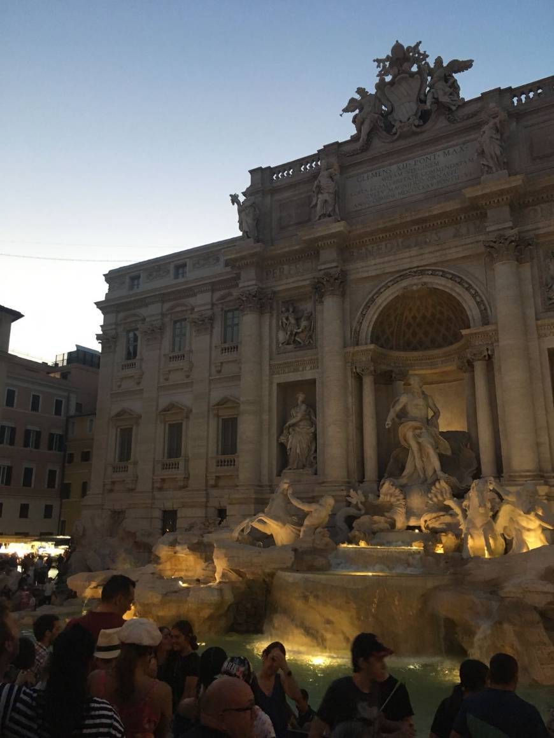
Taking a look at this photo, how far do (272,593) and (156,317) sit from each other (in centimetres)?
1635

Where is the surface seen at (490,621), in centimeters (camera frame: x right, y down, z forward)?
(363, 430, 1056)

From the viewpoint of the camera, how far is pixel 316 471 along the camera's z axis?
845 inches

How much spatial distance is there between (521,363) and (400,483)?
506 centimetres

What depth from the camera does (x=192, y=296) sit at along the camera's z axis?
27.0m

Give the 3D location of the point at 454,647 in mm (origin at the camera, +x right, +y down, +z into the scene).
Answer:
(3266, 5123, 11398)

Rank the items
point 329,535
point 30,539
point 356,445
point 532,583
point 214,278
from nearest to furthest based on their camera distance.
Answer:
point 532,583 → point 329,535 → point 356,445 → point 214,278 → point 30,539

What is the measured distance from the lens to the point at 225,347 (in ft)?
83.4

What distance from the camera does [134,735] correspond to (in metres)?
3.22

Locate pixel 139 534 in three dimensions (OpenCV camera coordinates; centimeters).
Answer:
(-538, 648, 2434)

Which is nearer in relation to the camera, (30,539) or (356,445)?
(356,445)

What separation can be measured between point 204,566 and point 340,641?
17.7ft

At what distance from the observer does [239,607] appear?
1431cm

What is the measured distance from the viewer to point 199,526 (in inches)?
898

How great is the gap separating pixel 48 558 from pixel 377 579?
18.7 metres

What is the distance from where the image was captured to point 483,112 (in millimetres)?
20688

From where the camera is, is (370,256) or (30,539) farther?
(30,539)

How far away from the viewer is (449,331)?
2217 centimetres

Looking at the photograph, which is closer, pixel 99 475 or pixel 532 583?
pixel 532 583

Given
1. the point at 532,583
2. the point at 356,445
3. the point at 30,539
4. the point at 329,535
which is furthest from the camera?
the point at 30,539

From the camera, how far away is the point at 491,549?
13914 millimetres

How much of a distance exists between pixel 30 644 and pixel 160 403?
21554mm

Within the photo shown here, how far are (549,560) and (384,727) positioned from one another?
8.90 meters
